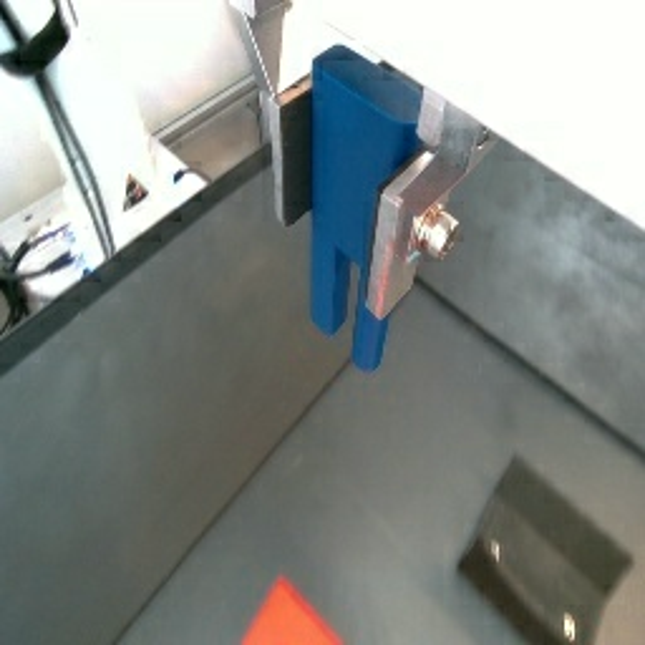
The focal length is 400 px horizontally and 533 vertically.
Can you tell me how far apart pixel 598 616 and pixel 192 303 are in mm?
457

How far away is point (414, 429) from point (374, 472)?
2.60 inches

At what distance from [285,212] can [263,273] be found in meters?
0.305

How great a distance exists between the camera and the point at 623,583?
0.391 meters

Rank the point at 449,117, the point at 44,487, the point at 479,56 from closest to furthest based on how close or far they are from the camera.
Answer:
the point at 479,56 → the point at 449,117 → the point at 44,487

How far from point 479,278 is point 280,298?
278 mm

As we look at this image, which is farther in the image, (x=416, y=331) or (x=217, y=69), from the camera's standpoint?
(x=217, y=69)

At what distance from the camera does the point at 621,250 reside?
0.464m

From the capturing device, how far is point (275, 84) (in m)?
0.126

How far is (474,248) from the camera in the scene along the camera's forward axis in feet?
1.787

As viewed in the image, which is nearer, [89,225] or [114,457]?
[114,457]

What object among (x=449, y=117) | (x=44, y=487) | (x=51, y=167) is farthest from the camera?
(x=51, y=167)

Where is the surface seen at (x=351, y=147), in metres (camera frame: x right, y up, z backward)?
(0.012, 0.044, -0.129)

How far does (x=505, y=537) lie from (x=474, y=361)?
0.569ft

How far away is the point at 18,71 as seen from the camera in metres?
0.383

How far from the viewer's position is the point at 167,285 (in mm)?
397

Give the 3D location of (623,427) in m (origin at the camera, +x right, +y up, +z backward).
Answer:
(0.361, -0.090, -0.457)

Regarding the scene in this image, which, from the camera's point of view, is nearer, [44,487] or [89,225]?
[44,487]

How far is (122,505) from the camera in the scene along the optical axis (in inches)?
14.70

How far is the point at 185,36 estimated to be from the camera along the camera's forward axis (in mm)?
829

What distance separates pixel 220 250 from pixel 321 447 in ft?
0.672

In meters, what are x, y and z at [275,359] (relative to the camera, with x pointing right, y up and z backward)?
(-0.046, -0.030, -0.461)

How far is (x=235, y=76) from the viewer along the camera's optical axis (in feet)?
3.132
